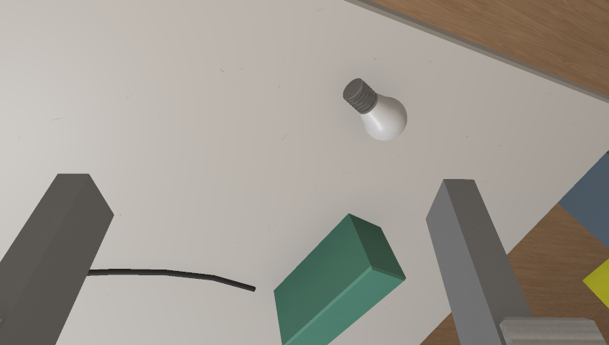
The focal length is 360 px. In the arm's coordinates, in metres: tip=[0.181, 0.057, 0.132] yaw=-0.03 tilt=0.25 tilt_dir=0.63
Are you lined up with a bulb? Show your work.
Bulb: at (376, 111)
Going straight down, the gripper lands at: (247, 78)
Offset right in the image ≈ 0.066 m
Offset up in the image ≈ -0.014 m
Image right, in the arm's axes = (cos(yaw), sin(yaw)) = (cos(-0.03), sin(-0.03)) = (1.000, -0.030)
Image up, in the arm's axes = (-sin(yaw), cos(yaw)) = (0.030, 1.000)
Move = offset right × image right + offset up × image up = 0.066 × (1.000, -0.030) + (-0.014) × (0.030, 1.000) = (0.066, -0.016) m
Goal = tip + move = (0.181, 0.057) + (0.066, -0.016) = (0.247, 0.041) m
Distance to move = √(0.066² + (-0.016)²) = 0.068 m
Lined up (within 0.02 m)? 0.068 ≥ 0.02, so no
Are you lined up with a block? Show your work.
Block: at (336, 283)
Going straight down, the gripper lands at: (247, 78)
Offset right in the image ≈ 0.047 m
Offset up in the image ≈ -0.133 m
Image right, in the arm's axes = (cos(yaw), sin(yaw)) = (cos(-0.03), sin(-0.03)) = (1.000, -0.030)
Image up, in the arm's axes = (-sin(yaw), cos(yaw)) = (0.030, 1.000)
Move = offset right × image right + offset up × image up = 0.047 × (1.000, -0.030) + (-0.133) × (0.030, 1.000) = (0.043, -0.134) m
Goal = tip + move = (0.181, 0.057) + (0.043, -0.134) = (0.224, -0.077) m
Distance to move = √(0.043² + (-0.134)²) = 0.141 m
Lined up (within 0.02 m)? 0.141 ≥ 0.02, so no
